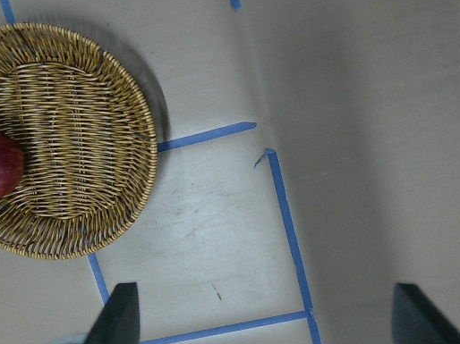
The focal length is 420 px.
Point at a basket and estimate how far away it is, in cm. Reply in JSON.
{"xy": [69, 123], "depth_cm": 46.3}
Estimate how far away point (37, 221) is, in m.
0.484
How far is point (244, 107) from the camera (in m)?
0.453
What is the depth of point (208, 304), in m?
0.508
